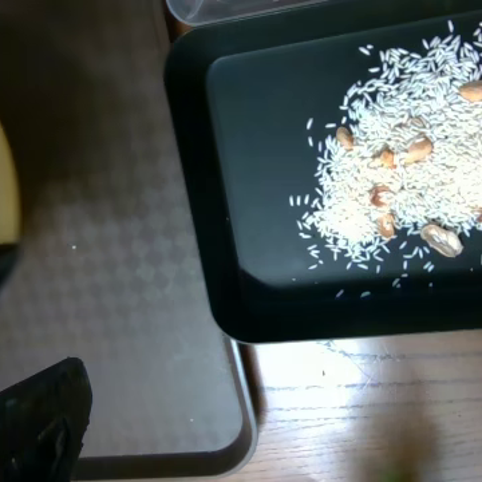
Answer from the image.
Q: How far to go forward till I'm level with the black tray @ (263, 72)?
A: about 21.4 centimetres
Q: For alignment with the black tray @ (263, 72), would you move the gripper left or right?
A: left
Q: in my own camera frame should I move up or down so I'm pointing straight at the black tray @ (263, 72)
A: up
